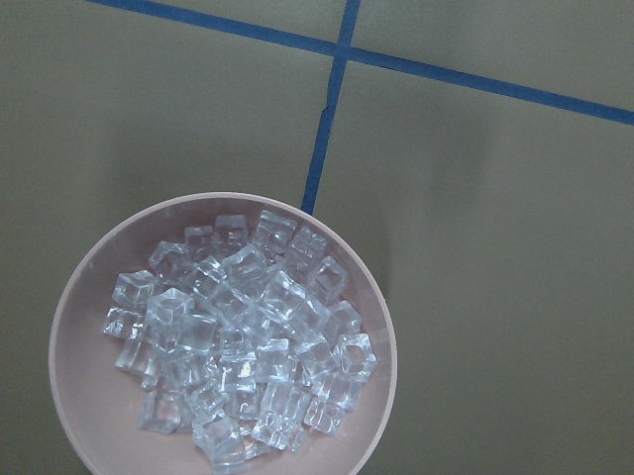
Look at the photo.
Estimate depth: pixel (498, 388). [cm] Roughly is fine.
I'd estimate 37 cm.

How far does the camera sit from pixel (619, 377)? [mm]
Roughly 366 mm from the viewpoint.

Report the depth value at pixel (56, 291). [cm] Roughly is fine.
36 cm or so.

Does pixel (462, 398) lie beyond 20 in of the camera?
Nope

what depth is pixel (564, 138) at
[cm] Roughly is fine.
35 cm.

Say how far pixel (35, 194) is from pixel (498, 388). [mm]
It comes to 395 mm.

